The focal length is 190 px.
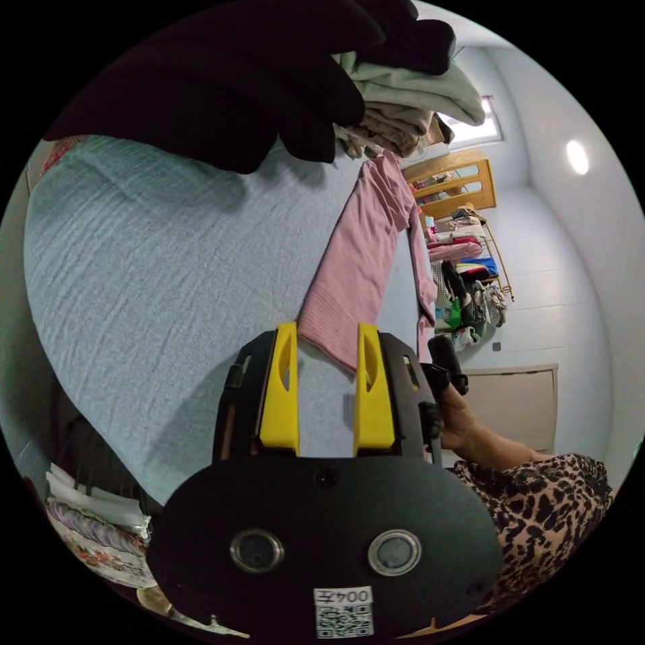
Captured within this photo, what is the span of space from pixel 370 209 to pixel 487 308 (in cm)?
199.2

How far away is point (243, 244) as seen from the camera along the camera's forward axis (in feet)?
0.465

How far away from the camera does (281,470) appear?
45 mm

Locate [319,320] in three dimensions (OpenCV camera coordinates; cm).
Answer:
(-0.4, -0.2, 19.7)

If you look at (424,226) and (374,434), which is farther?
(424,226)

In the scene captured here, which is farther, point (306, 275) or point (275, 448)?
point (306, 275)

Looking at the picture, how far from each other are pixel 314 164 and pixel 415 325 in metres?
0.460

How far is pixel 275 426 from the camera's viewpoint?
65mm

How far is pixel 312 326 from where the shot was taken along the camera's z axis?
18.8 cm

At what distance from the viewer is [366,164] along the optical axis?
37.5 centimetres

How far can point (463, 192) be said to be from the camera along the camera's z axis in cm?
210.5

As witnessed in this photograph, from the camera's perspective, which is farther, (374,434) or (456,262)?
(456,262)

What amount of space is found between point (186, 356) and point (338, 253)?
7.87 inches

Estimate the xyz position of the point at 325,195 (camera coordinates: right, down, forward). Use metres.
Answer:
(0.003, -0.176, 0.234)

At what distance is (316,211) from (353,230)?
74 mm

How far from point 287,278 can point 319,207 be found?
0.390 feet

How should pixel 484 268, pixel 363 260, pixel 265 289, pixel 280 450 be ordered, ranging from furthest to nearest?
pixel 484 268 → pixel 363 260 → pixel 265 289 → pixel 280 450

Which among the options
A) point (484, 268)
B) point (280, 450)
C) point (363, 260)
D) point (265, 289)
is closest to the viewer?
point (280, 450)

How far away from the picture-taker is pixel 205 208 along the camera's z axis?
116mm

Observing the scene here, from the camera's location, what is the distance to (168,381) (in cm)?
9.2

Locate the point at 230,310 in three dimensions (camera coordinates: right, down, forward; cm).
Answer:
(-6.7, -0.9, 13.1)

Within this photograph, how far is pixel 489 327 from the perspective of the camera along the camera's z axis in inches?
68.05

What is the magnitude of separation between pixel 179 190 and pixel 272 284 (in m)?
0.110
